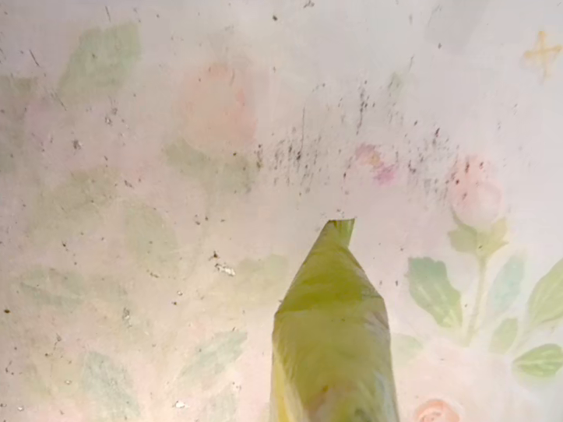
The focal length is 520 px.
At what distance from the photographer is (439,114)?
0.309 meters

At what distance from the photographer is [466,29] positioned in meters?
0.308

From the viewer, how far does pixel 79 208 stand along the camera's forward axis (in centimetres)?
29.3

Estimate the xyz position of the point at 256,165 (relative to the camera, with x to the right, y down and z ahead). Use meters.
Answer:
(-0.013, -0.023, 0.300)

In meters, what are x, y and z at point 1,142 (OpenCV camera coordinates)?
(-0.144, -0.032, 0.288)

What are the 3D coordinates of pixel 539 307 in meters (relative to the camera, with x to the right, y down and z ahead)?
(0.168, 0.059, 0.326)

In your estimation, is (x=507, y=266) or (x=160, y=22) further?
(x=507, y=266)

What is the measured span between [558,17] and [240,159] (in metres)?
0.212

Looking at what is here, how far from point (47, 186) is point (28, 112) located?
37mm

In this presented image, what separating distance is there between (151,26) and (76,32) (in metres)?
0.038

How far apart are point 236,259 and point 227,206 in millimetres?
29

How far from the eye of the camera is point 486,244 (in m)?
0.318

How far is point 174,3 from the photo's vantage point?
291 millimetres

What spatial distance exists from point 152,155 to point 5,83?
0.261 feet

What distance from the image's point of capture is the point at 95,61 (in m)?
0.290

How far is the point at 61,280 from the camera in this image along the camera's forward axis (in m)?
0.295

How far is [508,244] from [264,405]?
17.7 cm

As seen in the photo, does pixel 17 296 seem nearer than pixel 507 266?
Yes

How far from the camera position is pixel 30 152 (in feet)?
0.949

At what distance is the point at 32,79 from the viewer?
288 mm
